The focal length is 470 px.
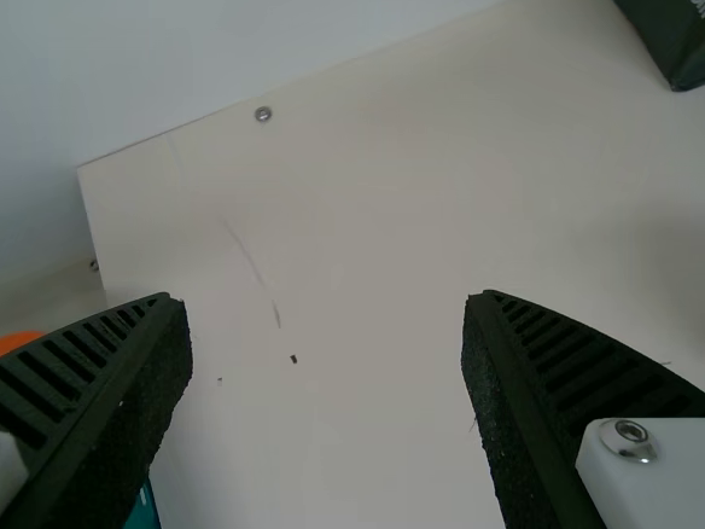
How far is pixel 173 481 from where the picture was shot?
1.118 ft

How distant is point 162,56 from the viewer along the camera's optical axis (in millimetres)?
333

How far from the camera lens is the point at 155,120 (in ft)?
1.268

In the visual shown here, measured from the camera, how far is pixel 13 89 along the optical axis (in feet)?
1.036

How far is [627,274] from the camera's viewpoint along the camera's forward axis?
0.341 metres

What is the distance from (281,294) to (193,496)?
15.8cm

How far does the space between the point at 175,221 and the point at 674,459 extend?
1.243ft

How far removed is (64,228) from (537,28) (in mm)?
486

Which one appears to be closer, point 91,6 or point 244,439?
point 91,6

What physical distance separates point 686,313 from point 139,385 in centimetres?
36.8

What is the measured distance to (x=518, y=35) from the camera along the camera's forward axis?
15.51 inches

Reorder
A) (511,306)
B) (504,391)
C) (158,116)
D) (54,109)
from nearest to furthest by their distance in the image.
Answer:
1. (504,391)
2. (511,306)
3. (54,109)
4. (158,116)

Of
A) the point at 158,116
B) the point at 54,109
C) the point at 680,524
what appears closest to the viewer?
the point at 680,524

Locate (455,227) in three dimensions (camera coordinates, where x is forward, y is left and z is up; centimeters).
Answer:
(36.2, -7.9, 2.8)

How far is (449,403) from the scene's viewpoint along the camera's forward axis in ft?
1.093

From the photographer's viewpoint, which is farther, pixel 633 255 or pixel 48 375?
pixel 633 255

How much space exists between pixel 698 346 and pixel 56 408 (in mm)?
384

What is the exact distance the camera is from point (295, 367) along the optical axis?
1.148ft

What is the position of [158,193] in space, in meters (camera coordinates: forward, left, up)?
(0.393, 0.162, 0.059)

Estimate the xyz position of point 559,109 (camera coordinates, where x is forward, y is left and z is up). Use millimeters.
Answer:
(375, -167, 125)

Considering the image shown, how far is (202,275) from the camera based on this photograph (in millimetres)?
373

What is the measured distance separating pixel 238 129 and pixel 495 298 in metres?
0.337

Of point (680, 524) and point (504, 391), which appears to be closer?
point (680, 524)
